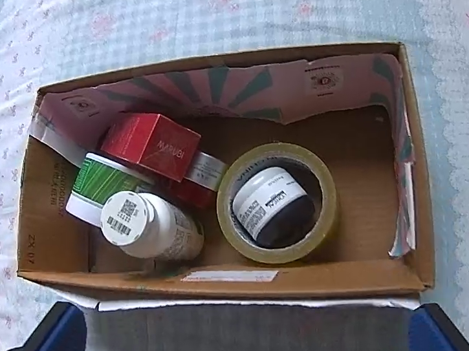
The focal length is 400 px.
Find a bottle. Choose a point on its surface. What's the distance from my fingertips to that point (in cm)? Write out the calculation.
Where the fingertips would meet: pixel (246, 307), depth ≈ 12.9 cm
Bottle: pixel (143, 225), depth ≈ 26.0 cm
Ahead = object depth − fingertip depth = 26.0 − 12.9 = 13.1 cm
Right of the fingertips ≈ -6.7 cm
Down from the fingertips ≈ -1.8 cm
Straight-line distance = √(ahead² + right² + down²) = √(13.1² + (-6.7)² + (-1.8)²) = 14.8 cm
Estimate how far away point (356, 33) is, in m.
0.349
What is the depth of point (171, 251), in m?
0.301
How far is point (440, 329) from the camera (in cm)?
9.3
